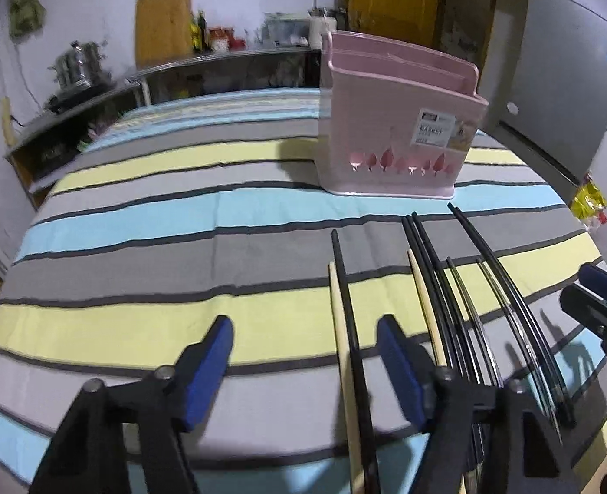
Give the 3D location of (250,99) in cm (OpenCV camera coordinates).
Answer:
(-9.9, -27.7, 44.1)

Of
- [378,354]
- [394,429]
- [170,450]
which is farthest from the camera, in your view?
[378,354]

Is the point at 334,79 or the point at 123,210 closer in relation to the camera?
the point at 334,79

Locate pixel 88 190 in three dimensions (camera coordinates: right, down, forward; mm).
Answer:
(-246, -66, 228)

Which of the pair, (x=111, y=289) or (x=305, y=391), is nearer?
(x=305, y=391)

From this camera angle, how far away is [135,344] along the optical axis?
130 millimetres

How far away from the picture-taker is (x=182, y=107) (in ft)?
1.377

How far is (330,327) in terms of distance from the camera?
14.9 cm

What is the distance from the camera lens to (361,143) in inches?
8.07

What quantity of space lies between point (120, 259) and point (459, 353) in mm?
244

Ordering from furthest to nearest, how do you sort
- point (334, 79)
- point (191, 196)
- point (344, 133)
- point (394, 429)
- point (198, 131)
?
point (198, 131)
point (191, 196)
point (344, 133)
point (334, 79)
point (394, 429)

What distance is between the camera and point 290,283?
168 millimetres

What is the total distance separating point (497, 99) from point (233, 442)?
3237 millimetres

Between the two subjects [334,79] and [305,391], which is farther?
[334,79]

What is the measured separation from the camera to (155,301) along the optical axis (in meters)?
0.152

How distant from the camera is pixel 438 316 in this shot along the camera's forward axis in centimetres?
15.2

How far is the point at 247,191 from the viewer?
8.91 inches

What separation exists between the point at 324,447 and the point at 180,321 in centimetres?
10.7

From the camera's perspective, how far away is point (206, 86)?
124.2 cm

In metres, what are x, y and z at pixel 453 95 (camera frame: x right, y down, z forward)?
(0.122, -0.123, 0.167)

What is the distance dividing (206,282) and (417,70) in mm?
250

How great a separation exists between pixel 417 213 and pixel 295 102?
0.317 m
